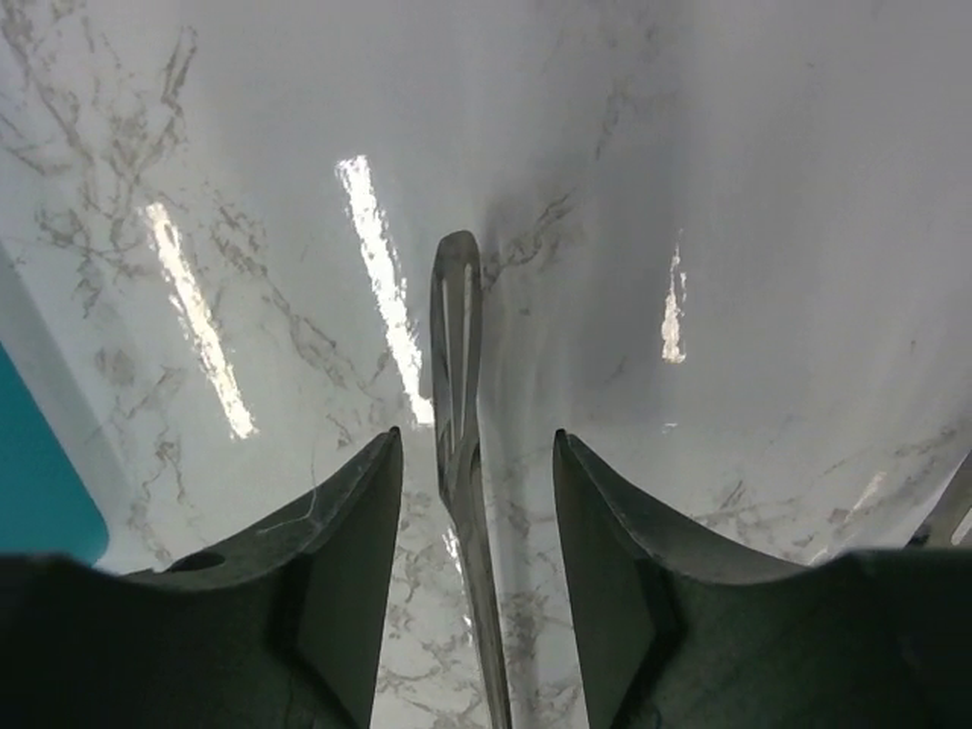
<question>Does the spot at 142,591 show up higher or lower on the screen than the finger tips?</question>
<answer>In the photo, the spot at 142,591 appears lower than the finger tips.</answer>
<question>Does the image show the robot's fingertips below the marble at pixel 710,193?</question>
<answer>Yes.</answer>
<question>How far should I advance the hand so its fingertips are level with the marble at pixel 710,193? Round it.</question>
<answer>Approx. 3cm.</answer>
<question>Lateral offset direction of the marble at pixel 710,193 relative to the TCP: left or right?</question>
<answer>Right, that's it.</answer>
